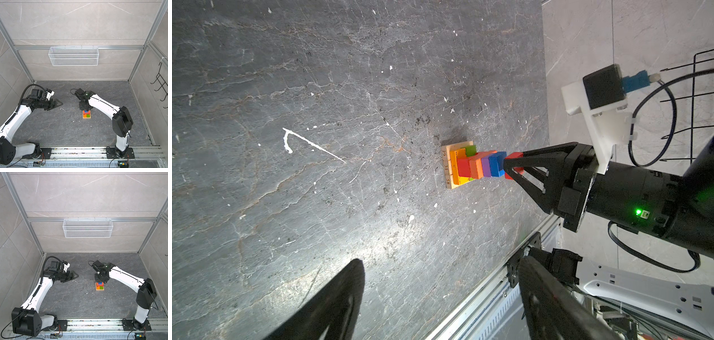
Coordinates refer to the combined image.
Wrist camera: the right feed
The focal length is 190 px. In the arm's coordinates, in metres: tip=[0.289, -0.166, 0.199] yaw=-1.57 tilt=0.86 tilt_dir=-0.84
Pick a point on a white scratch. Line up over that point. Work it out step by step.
White scratch: pixel (312, 144)
Spot straight below the gripper: (342, 212)
Gap right in the image ≈ -0.034 m
Gap up in the image ≈ 0.077 m
Image right, in the arm's axes = (cos(yaw), sin(yaw)) = (cos(-1.57), sin(-1.57)) = (0.001, -1.000)
Image up, in the arm's axes = (-sin(yaw), cos(yaw)) = (1.000, 0.001)
Move = gap right × image right + gap up × image up = -0.034 × (0.001, -1.000) + 0.077 × (1.000, 0.001) = (0.077, 0.034) m
Goal = tip + move = (0.289, -0.166) + (0.077, 0.034) = (0.366, -0.132) m
Length of the move = √(0.077² + 0.034²) = 0.084 m
Lined up before the move (within 0.02 m)? 0.084 ≥ 0.02, so no
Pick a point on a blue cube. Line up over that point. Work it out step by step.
Blue cube: pixel (497, 164)
Spot straight below the gripper: (342, 212)
Gap right in the image ≈ 0.184 m
Gap up in the image ≈ 0.058 m
Image right, in the arm's axes = (cos(yaw), sin(yaw)) = (cos(-1.57), sin(-1.57)) = (0.001, -1.000)
Image up, in the arm's axes = (-sin(yaw), cos(yaw)) = (1.000, 0.001)
Move = gap right × image right + gap up × image up = 0.184 × (0.001, -1.000) + 0.058 × (1.000, 0.001) = (0.058, -0.184) m
Goal = tip + move = (0.289, -0.166) + (0.058, -0.184) = (0.347, -0.350) m
Length of the move = √(0.058² + (-0.184)²) = 0.193 m
Lined up before the move (within 0.02 m)? 0.193 ≥ 0.02, so no
